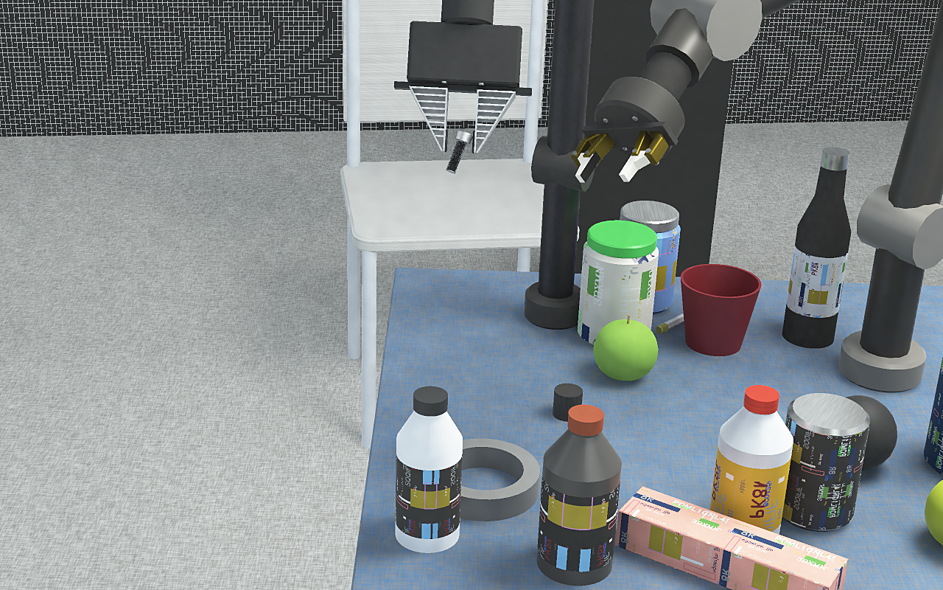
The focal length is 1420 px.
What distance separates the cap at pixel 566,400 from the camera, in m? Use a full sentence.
In this image, the depth of the cap at pixel 566,400 is roughly 1.47 m.
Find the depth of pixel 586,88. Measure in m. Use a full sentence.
From the lens, pixel 586,88 is about 1.57 m away.
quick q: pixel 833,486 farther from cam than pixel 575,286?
No.
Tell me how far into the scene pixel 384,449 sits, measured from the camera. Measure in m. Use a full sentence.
The estimated depth of pixel 384,449 from the camera is 1.42 m.
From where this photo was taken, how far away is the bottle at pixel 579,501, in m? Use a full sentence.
The camera is separated from the bottle at pixel 579,501 by 1.19 m.
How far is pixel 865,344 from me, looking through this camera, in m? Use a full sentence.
The scene depth at pixel 865,344 is 1.57 m.
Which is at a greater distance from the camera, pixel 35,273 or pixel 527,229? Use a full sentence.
Between pixel 35,273 and pixel 527,229, the more distant from the lens is pixel 35,273.
